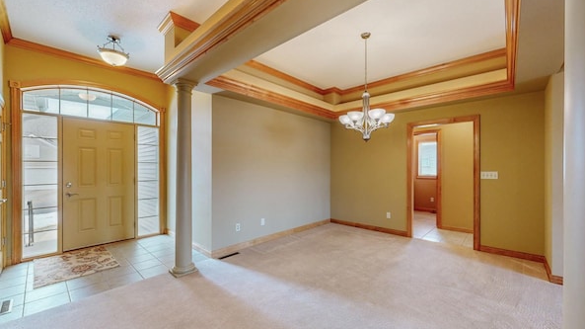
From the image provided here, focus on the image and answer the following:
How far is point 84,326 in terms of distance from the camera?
214 cm

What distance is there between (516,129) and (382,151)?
2.04m

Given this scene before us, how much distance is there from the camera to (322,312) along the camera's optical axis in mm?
2298

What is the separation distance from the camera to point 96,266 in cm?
339

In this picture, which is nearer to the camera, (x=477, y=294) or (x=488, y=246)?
(x=477, y=294)

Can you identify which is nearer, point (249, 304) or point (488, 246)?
point (249, 304)

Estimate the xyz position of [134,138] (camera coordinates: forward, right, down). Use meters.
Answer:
(4.61, -2.80, -0.46)

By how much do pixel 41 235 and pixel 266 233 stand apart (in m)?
3.25

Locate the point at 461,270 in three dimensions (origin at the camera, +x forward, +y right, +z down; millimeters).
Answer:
(3166, 2160, 1349)

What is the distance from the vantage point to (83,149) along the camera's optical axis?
13.4 feet

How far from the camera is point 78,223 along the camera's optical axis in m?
4.05

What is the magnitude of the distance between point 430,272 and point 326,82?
145 inches

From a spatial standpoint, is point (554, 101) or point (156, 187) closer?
point (554, 101)

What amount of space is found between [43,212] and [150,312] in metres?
2.79

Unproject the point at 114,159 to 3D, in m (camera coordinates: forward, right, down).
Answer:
(4.42, -3.01, -0.08)

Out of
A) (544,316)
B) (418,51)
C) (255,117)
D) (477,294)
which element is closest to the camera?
(544,316)

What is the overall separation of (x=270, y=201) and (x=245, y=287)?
6.25 feet

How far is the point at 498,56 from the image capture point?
11.8 feet

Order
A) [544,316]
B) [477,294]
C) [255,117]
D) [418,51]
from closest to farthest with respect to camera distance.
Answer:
1. [544,316]
2. [477,294]
3. [418,51]
4. [255,117]

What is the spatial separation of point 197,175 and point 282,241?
1.80m

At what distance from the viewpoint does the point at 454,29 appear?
3029mm

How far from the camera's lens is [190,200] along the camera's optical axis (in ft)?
10.5

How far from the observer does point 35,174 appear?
370 centimetres
